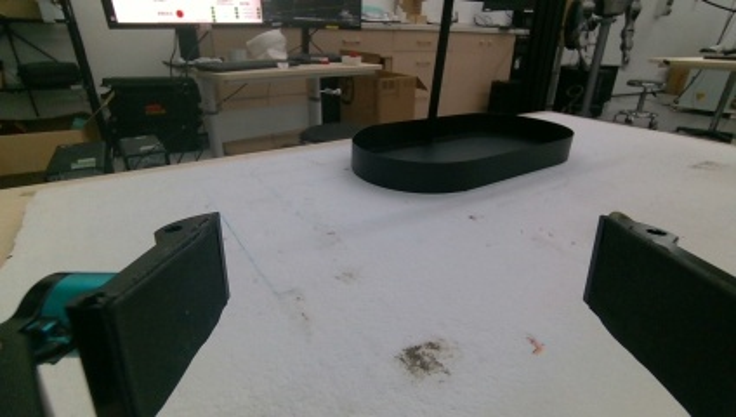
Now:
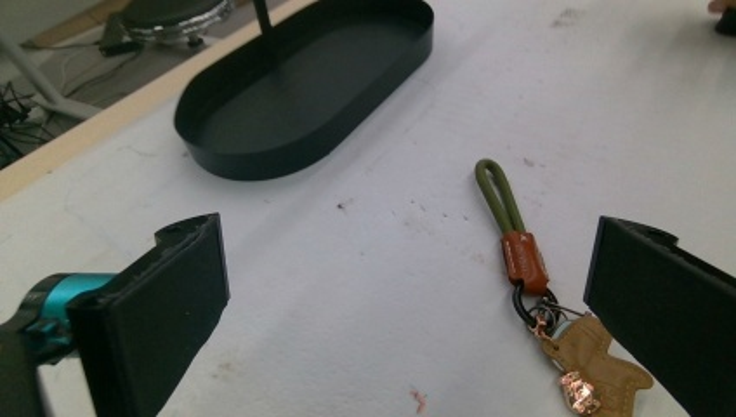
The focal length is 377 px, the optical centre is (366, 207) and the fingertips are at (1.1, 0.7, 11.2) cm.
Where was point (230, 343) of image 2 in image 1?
[356, 263]
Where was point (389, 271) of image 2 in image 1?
[514, 260]
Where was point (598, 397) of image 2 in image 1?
out of view
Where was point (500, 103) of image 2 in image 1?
[635, 196]
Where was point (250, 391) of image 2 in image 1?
[366, 294]
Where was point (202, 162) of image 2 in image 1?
[359, 170]
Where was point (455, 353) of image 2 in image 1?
[580, 326]
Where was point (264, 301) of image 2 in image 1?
[392, 249]
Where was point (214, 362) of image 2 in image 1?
[340, 269]
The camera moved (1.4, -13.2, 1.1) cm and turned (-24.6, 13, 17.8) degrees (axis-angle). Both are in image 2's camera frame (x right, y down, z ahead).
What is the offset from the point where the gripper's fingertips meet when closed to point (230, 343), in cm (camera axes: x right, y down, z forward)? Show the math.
In image 1: (356, 263)
Lens distortion: small
Without the rotation = (356, 263) rotated by (24.6, -13, -17.8) degrees = (260, 114)
Disparity in y = 114 − 343 = -229 px
Pixels from centre = 114 − 207 = -93 px
Depth = (focal length × move down − pixels from centre × move ahead) / disparity = (377 × (-13.2) − (-93) × 1.1) / (-229) = (-4976.4 − (-102.3)) / (-229) = -4874.1 / (-229) = 21.3 cm
Right of the camera = (x − centre x) × depth / focal length = (230 − 366) × 21.3 / 377 = -7.7 cm
Down from the camera = (y − centre y) × depth / focal length = (343 − 207) × 21.3 / 377 = 7.7 cm
From the fingertips = (right, down, depth) − fingertips = (-7.7, 7.7, 21.3) − (1.1, 0.7, 11.2) = (-8.8, 7.0, 10.1) cm
If I closed now, would that point be between the fingertips? no
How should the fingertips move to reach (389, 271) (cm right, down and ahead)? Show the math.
In image 1: (514, 260)
Lens distortion: small
Without the rotation = (514, 260) rotated by (24.6, -13, -17.8) degrees = (411, 63)
Disparity in y = 63 − 271 = -208 px
Pixels from centre = 63 − 207 = -144 px
Depth = (focal length × move down − pixels from centre × move ahead) / disparity = (377 × (-13.2) − (-144) × 1.1) / (-208) = (-4976.4 − (-158.4)) / (-208) = -4818 / (-208) = 23.2 cm
Right of the camera = (x − centre x) × depth / focal length = (389 − 366) × 23.2 / 377 = 1.4 cm
Down from the camera = (y − centre y) × depth / focal length = (271 − 207) × 23.2 / 377 = 3.9 cm
From the fingertips = (right, down, depth) − fingertips = (1.4, 3.9, 23.2) − (1.1, 0.7, 11.2) = (0.3, 3.2, 12.0) cm
If I closed now, would that point be between the fingertips? no
